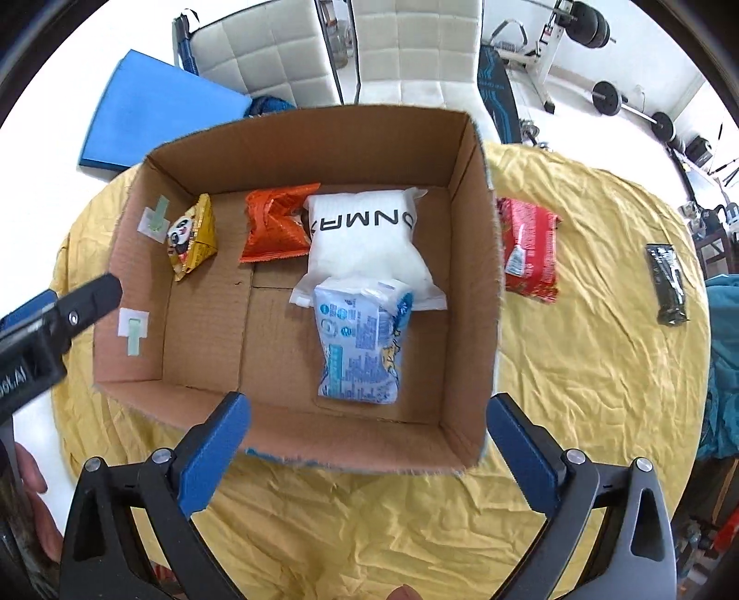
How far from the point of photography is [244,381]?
264mm

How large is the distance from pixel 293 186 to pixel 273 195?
63 mm

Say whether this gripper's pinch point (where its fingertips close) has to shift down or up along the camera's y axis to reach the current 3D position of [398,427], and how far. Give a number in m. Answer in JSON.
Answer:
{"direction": "down", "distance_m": 0.061}

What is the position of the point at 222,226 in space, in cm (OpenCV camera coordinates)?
(-16.5, -10.0, 29.0)

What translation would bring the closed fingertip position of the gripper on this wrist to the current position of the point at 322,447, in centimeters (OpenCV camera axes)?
(-2.9, 5.0, 4.0)

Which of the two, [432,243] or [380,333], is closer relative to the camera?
[380,333]

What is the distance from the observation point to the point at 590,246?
256 mm

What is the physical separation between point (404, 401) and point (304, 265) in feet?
0.532

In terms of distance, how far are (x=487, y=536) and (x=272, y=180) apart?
456 mm

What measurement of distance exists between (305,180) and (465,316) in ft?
0.702

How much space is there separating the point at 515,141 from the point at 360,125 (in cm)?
116.9

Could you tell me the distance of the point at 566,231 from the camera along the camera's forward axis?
0.854ft

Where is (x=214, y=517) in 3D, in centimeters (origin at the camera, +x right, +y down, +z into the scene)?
(-18.1, 24.4, 24.0)

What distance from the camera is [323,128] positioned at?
0.202 meters

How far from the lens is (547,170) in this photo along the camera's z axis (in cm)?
26.8

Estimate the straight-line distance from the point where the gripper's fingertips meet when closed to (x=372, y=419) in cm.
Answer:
13.3

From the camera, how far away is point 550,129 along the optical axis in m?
1.075

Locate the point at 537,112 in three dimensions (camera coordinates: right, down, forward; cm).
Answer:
(97.9, -114.3, 110.2)

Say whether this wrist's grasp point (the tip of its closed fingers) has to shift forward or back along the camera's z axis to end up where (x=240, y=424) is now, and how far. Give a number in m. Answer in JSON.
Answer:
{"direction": "back", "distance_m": 0.033}

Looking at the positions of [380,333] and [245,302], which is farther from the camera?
[245,302]

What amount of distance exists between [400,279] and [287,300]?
0.398ft

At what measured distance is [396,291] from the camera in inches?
7.79

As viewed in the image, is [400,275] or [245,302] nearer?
[400,275]

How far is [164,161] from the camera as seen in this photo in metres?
0.221

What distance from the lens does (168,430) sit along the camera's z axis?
0.257m

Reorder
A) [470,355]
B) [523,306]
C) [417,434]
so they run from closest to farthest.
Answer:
[470,355], [417,434], [523,306]

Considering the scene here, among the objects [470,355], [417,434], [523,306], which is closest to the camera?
[470,355]
